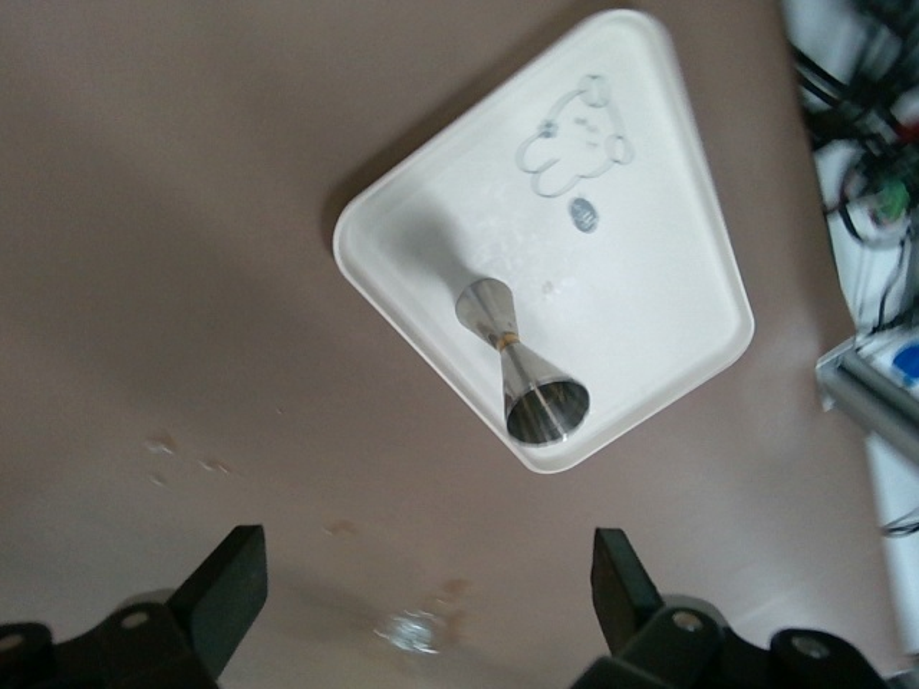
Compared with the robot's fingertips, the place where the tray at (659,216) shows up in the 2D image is higher.
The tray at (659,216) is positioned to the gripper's right.
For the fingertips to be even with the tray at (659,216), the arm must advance 229 mm.
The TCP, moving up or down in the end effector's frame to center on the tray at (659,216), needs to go 135 mm up.
